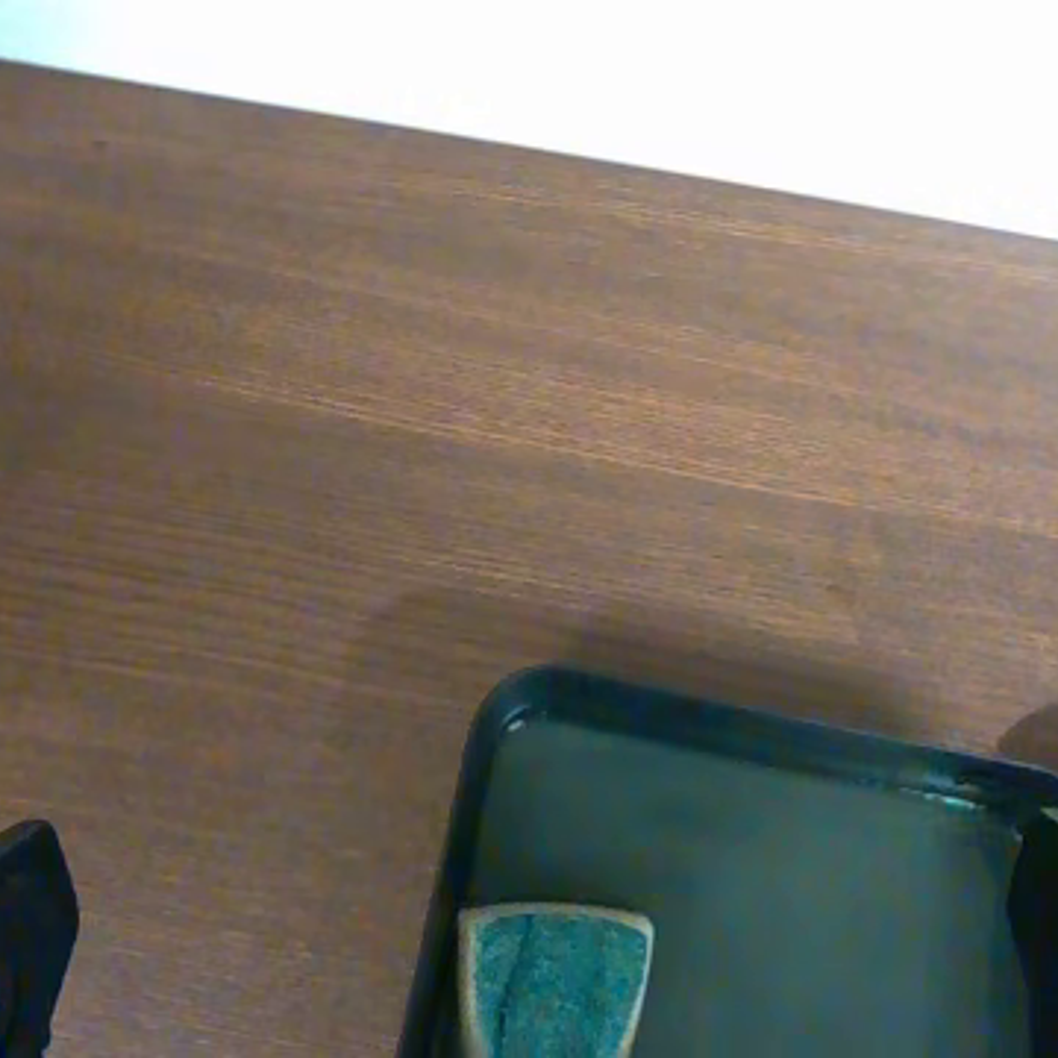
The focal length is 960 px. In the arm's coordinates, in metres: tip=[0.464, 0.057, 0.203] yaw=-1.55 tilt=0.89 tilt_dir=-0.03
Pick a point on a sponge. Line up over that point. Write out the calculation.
Sponge: at (553, 980)
Where the gripper would land: (501, 936)
Offset right in the picture ≈ 0.015 m
Offset up in the picture ≈ -0.010 m
Picture right, in the arm's axes = (cos(yaw), sin(yaw)) = (cos(-1.55), sin(-1.55)) = (0.021, -1.000)
Picture up, in the arm's axes = (-sin(yaw), cos(yaw)) = (1.000, 0.021)
Move = offset right × picture right + offset up × picture up = 0.015 × (0.021, -1.000) + (-0.010) × (1.000, 0.021) = (-0.010, -0.015) m
New position = tip + move = (0.464, 0.057) + (-0.010, -0.015) = (0.454, 0.042) m
Length of the move = √((-0.010)² + (-0.015)²) = 0.018 m
Already lined up (within 0.02 m)? 0.018 < 0.02, so yes
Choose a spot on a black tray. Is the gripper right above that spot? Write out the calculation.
Black tray: at (783, 886)
Where the gripper would land: (501, 936)
Offset right in the picture ≈ 0.087 m
Offset up in the picture ≈ 0.016 m
Picture right, in the arm's axes = (cos(yaw), sin(yaw)) = (cos(-1.55), sin(-1.55)) = (0.021, -1.000)
Picture up, in the arm's axes = (-sin(yaw), cos(yaw)) = (1.000, 0.021)
Move = offset right × picture right + offset up × picture up = 0.087 × (0.021, -1.000) + 0.016 × (1.000, 0.021) = (0.018, -0.087) m
New position = tip + move = (0.464, 0.057) + (0.018, -0.087) = (0.482, -0.030) m
Length of the move = √(0.018² + (-0.087)²) = 0.089 m
Lined up (within 0.02 m)? 0.089 ≥ 0.02, so no
